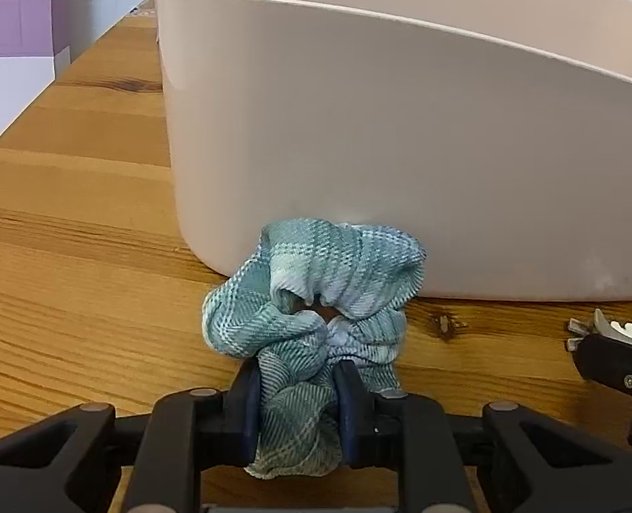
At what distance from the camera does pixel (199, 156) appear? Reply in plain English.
Estimated at 153 mm.
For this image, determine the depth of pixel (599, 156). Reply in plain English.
139 mm from the camera.
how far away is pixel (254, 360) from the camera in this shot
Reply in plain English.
Maybe 145 mm.
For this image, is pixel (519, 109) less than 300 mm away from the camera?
yes
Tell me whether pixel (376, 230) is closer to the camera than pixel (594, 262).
yes
